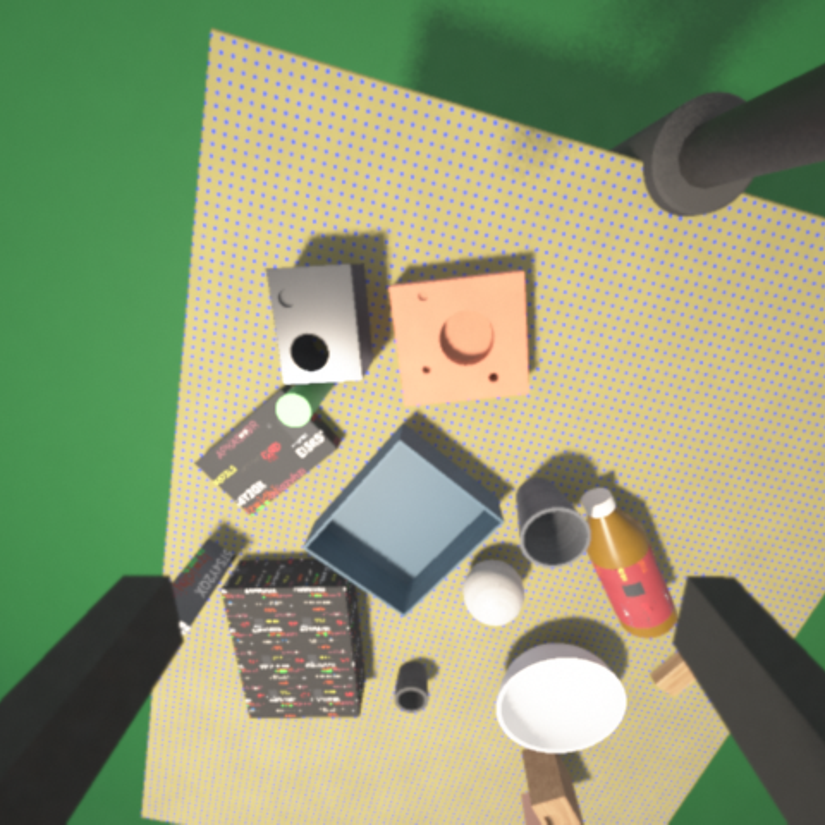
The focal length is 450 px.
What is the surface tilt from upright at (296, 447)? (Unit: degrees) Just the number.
90
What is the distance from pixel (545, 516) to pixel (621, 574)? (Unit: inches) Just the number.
3.6
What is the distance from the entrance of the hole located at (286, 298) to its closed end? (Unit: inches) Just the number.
0.2
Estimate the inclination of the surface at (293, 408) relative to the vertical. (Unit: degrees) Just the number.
90
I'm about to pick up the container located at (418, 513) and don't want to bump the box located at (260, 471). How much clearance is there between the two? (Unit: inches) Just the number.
1.4
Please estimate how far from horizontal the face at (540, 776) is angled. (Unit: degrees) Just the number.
90
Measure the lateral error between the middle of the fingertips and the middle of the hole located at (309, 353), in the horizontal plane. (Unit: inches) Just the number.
4.0
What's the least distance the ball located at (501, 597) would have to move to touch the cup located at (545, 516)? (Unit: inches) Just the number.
1.9
